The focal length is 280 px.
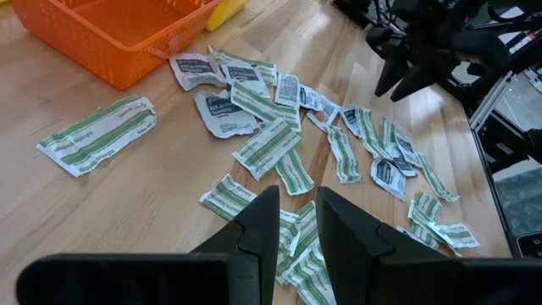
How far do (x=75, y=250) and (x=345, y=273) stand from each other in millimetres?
157

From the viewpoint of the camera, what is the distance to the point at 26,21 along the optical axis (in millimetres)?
205

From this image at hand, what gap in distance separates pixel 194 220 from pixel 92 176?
0.074 m

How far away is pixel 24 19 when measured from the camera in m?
0.205

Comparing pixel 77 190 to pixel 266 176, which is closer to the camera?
pixel 77 190

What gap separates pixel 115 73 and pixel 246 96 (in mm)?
125

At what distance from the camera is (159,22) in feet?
0.964

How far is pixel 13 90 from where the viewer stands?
0.617ft

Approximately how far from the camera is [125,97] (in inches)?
8.96

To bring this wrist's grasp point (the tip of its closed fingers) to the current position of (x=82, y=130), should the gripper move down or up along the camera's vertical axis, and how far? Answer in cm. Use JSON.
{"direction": "up", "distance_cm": 3.7}

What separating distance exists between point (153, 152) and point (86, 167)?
45 millimetres

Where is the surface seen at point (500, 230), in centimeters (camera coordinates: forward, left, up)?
(41.1, -34.4, -11.5)

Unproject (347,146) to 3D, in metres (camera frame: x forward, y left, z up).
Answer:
(0.333, -0.091, 0.009)

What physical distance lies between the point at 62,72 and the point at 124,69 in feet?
0.179

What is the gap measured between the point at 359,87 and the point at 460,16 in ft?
0.518

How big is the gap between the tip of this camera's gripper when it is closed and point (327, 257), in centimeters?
2.6

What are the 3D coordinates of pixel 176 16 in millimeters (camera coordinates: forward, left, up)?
(305, 108, 155)

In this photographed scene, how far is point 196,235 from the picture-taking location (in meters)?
0.193

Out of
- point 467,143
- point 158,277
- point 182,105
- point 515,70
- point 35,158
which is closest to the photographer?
point 158,277

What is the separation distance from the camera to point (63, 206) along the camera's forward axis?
0.540ft

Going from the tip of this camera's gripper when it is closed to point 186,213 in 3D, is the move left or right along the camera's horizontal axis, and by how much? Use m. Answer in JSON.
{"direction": "left", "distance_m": 0.072}

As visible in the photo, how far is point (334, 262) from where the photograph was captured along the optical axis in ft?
0.270

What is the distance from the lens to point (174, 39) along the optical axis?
0.794ft

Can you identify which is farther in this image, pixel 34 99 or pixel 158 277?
pixel 34 99

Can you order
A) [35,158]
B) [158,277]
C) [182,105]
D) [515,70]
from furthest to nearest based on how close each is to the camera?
[515,70]
[182,105]
[35,158]
[158,277]

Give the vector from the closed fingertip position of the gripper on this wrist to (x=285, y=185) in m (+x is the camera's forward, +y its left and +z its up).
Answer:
(0.147, -0.002, -0.009)

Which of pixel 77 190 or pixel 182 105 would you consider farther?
pixel 182 105
